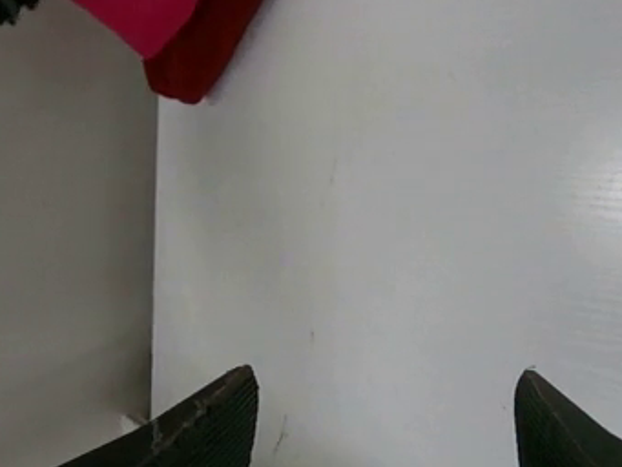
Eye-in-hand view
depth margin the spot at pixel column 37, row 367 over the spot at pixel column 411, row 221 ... 0.35m
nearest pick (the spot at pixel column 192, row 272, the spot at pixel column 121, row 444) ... the spot at pixel column 121, row 444
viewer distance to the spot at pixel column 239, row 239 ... 0.67m
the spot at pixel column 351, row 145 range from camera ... 0.54m
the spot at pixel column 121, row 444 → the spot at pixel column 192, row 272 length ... 0.65m
